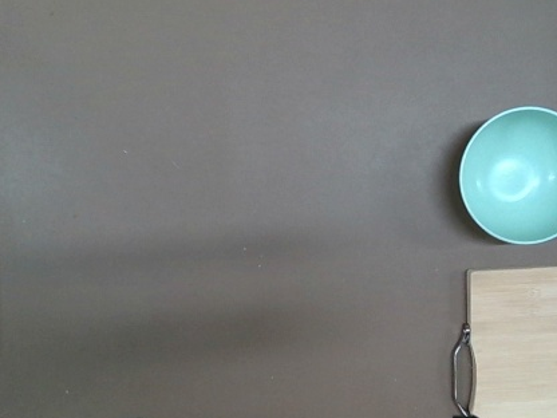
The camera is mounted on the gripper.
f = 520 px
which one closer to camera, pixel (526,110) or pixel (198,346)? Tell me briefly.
The closer one is pixel (526,110).
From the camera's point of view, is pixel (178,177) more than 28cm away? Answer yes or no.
yes
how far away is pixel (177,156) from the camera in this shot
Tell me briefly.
Roughly 56.9cm.
